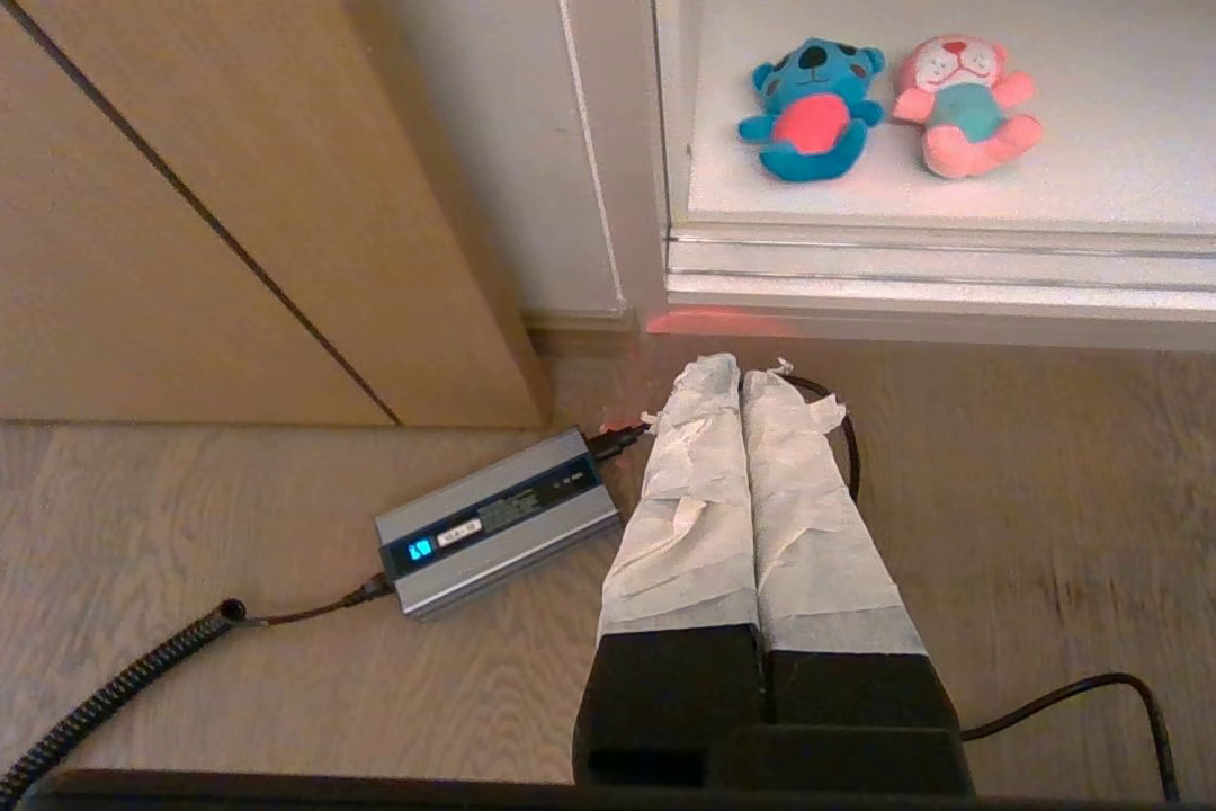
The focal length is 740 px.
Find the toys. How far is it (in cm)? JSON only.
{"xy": [812, 109], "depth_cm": 77.7}
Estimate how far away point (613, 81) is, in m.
0.536
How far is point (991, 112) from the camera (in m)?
0.772
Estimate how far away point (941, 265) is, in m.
0.791
